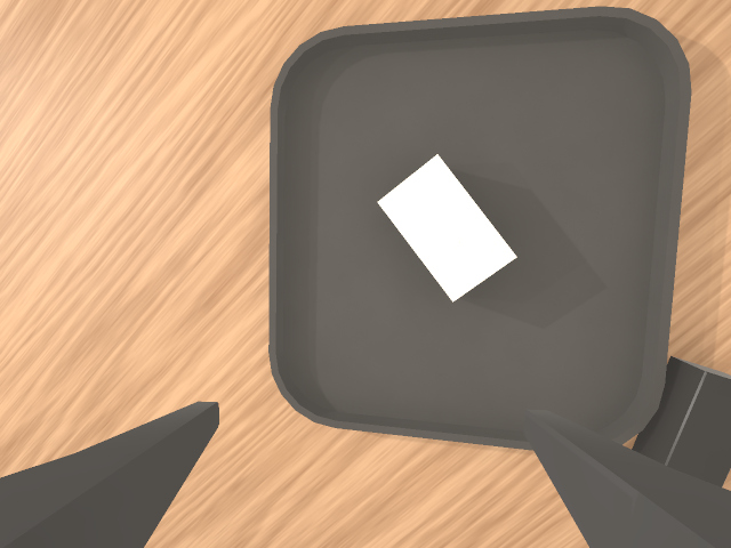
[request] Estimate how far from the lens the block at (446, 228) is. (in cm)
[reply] Approx. 21.5 cm
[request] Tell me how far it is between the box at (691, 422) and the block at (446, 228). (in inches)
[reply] Approx. 6.8 in
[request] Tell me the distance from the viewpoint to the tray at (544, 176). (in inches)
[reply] Approx. 9.1 in
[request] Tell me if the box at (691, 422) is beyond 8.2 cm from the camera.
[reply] Yes
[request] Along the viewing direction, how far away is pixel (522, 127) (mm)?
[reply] Approx. 231 mm
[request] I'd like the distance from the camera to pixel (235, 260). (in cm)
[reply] Approx. 27.4 cm
